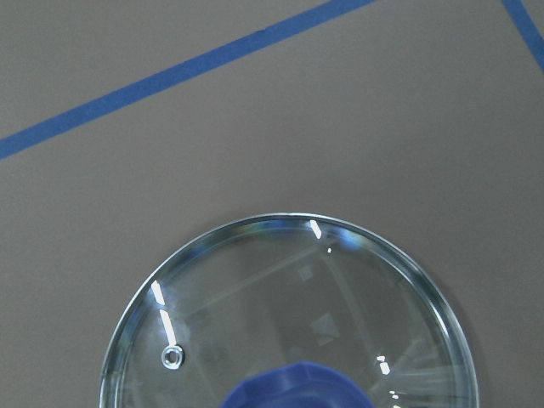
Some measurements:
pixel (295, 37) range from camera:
22 cm
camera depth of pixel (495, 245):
20 cm
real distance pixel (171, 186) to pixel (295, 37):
11 cm
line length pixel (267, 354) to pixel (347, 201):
9 cm
